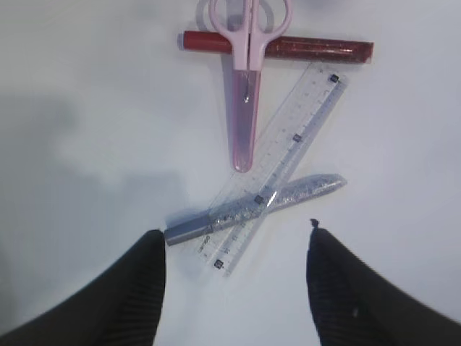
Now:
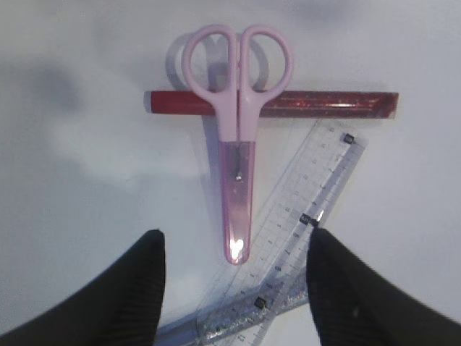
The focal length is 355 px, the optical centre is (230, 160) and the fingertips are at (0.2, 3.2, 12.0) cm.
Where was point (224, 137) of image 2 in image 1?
[237, 66]
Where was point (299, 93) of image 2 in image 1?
[296, 38]
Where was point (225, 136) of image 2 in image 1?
[238, 65]
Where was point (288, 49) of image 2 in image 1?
[288, 0]
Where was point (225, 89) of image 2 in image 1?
[240, 29]
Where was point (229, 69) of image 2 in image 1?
[243, 16]
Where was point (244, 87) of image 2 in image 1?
[255, 26]
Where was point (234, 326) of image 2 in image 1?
[237, 216]
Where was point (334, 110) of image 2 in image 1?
[323, 52]
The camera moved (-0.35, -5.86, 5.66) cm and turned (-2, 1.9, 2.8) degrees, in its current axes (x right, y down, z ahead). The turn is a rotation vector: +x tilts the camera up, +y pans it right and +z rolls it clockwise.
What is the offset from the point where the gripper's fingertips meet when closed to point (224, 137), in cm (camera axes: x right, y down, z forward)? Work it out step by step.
In image 1: (237, 66)
Lens distortion: small
Without the rotation = (237, 66) rotated by (2, -1.9, -2.8) degrees = (220, 53)
Disparity in y = 53 − 137 = -84 px
Pixels from centre = 53 − 160 = -107 px
Depth = (focal length × move down − pixels from centre × move ahead) ÷ disparity = (355 × (-5.86) − (-107) × 5.66) ÷ (-84) = (-2080.3 − (-605.62)) ÷ (-84) = -1474.68 ÷ (-84) = 17.6 cm
Right of the camera = (x − centre x) × depth ÷ focal length = (224 − 230) × 17.6 ÷ 355 = -0.3 cm
Down from the camera = (y − centre y) × depth ÷ focal length = (137 − 160) × 17.6 ÷ 355 = -1.1 cm
From the fingertips = (right, down, depth) − fingertips = (-0.3, -1.1, 17.6) − (0.2, 3.2, 12.0) = (-0.5, -4.3, 5.6) cm
Between the fingers? no
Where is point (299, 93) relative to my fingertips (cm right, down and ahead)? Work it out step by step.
In image 1: (296, 38)
Lens distortion: small
Without the rotation = (296, 38) rotated by (2, -1.9, -2.8) degrees = (278, 22)
Disparity in y = 22 − 93 = -71 px
Pixels from centre = 22 − 160 = -138 px
Depth = (focal length × move down − pixels from centre × move ahead) ÷ disparity = (355 × (-5.86) − (-138) × 5.66) ÷ (-71) = (-2080.3 − (-781.08)) ÷ (-71) = -1299.22 ÷ (-71) = 18.3 cm
Right of the camera = (x − centre x) × depth ÷ focal length = (299 − 230) × 18.3 ÷ 355 = 3.6 cm
Down from the camera = (y − centre y) × depth ÷ focal length = (93 − 160) × 18.3 ÷ 355 = -3.5 cm
From the fingertips = (right, down, depth) − fingertips = (3.6, -3.5, 18.3) − (0.2, 3.2, 12.0) = (3.4, -6.7, 6.3) cm
Between the fingers? no
